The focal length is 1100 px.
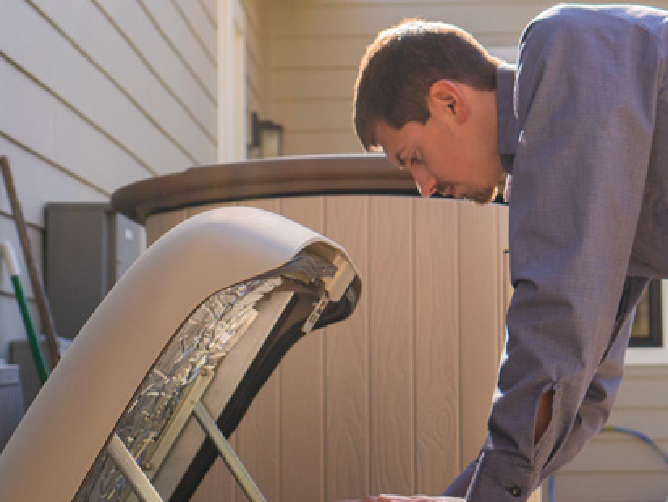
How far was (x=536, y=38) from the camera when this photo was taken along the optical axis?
1580 millimetres

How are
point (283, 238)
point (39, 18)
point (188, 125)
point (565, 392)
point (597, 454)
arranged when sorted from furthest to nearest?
point (597, 454)
point (188, 125)
point (39, 18)
point (565, 392)
point (283, 238)

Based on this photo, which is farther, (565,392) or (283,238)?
(565,392)

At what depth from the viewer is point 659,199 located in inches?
63.4

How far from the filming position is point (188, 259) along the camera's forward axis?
41.3 inches

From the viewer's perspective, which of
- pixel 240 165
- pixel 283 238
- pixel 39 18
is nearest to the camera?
pixel 283 238

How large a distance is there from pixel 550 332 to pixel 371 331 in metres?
0.85

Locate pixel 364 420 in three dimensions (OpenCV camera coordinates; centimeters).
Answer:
(6, 34, 222)

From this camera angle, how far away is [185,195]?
2283 mm

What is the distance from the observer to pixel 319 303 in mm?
1543

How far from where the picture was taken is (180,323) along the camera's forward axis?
1022mm

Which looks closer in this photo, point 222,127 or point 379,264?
point 379,264

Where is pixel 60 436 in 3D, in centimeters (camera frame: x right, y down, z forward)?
(-24, 17, 99)

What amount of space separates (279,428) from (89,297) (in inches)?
45.0

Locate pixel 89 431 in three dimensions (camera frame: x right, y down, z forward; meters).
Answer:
(-0.22, 0.16, 0.99)

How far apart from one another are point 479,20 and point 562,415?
5810mm

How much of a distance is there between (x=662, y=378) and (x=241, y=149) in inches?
115

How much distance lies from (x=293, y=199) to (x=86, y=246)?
1095 mm

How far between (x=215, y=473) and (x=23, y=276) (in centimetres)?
106

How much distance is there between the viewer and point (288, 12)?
7.06 m

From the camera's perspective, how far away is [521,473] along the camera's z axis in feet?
4.69

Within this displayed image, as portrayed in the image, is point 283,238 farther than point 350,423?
No

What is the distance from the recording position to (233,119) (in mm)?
6113
